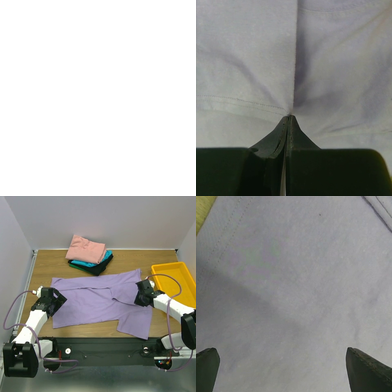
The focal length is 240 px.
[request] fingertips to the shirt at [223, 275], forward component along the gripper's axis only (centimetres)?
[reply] 5.7
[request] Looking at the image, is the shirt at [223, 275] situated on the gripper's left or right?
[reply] left
